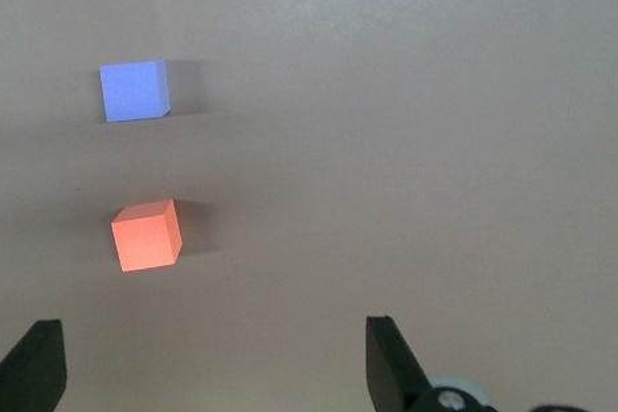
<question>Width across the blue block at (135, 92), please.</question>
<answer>approx. 66 millimeters</answer>
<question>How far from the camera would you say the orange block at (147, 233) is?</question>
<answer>approx. 576 millimeters</answer>
